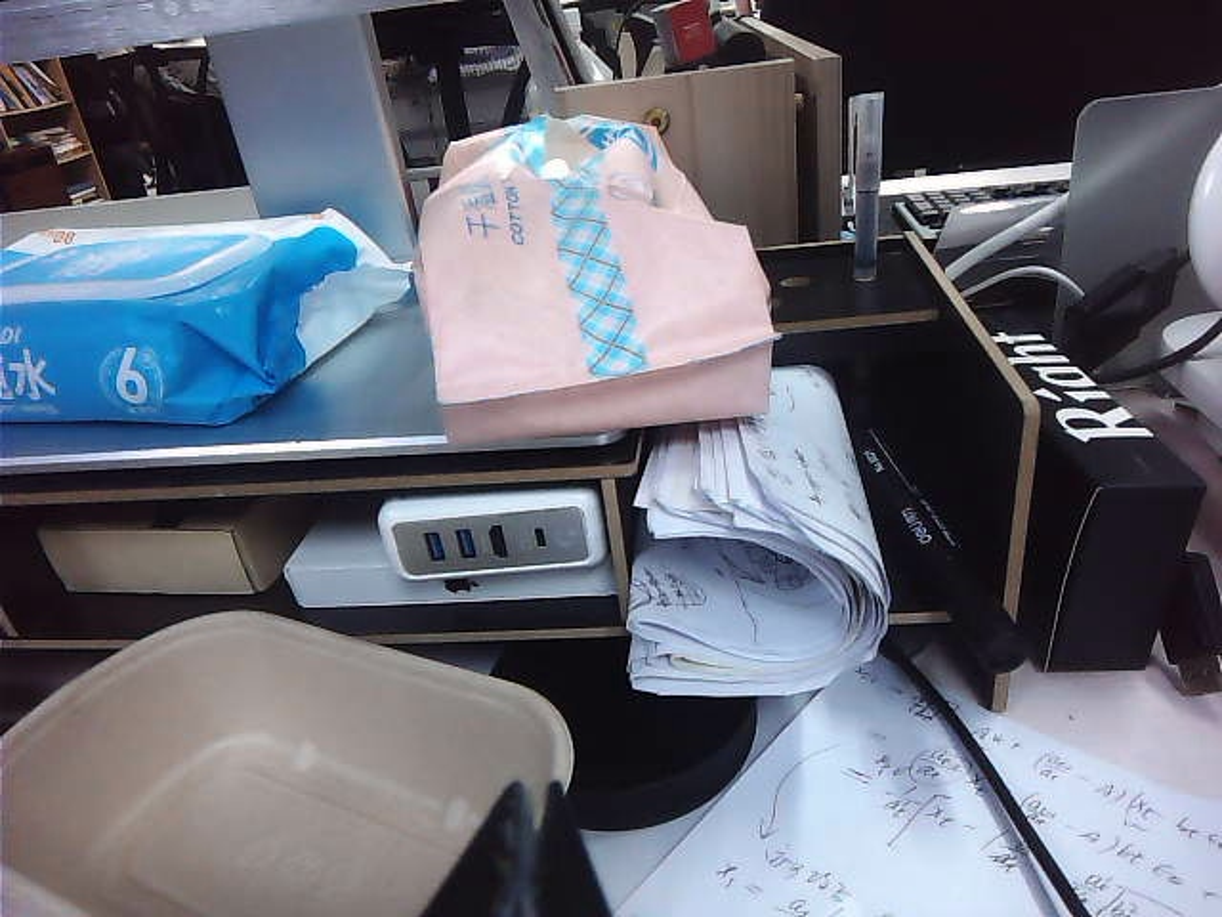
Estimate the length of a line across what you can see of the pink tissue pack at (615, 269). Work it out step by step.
True span ~ 10.6 cm
Endpoints: (416, 288), (754, 256)
Apparent span = sqrt((754 - 416)**2 + (288 - 256)**2) = 340 px
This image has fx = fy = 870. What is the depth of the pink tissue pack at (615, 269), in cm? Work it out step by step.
Depth = focal length * true span / apparent span = 870 * 10.6 / 340 = 27.1 cm
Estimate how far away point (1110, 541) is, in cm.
29.4
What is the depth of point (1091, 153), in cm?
43.7
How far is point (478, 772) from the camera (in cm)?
29.2
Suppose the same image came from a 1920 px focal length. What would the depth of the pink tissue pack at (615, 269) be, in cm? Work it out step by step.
Depth = focal length * true span / apparent span = 1920 * 10.6 / 340 = 59.9 cm
